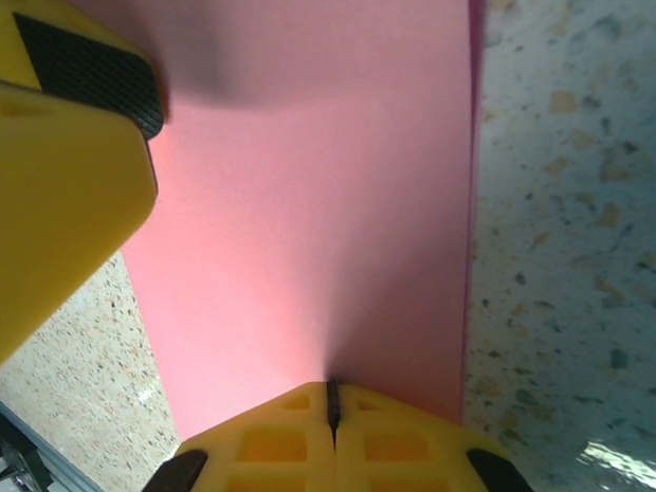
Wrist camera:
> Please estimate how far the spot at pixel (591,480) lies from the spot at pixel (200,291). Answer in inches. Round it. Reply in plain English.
distance from the spot at pixel (591,480) to the spot at pixel (200,291) is roughly 4 in
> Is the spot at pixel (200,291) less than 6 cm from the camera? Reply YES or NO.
NO
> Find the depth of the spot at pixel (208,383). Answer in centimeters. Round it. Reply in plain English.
Along the camera's viewing axis, the spot at pixel (208,383) is 12 cm out.
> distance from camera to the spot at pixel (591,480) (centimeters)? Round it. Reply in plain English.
The estimated depth of the spot at pixel (591,480) from the camera is 7 cm.
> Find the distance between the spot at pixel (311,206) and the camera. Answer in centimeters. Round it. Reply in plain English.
The spot at pixel (311,206) lies at roughly 7 cm from the camera.
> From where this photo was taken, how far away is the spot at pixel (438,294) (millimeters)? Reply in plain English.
Along the camera's viewing axis, the spot at pixel (438,294) is 67 mm out.
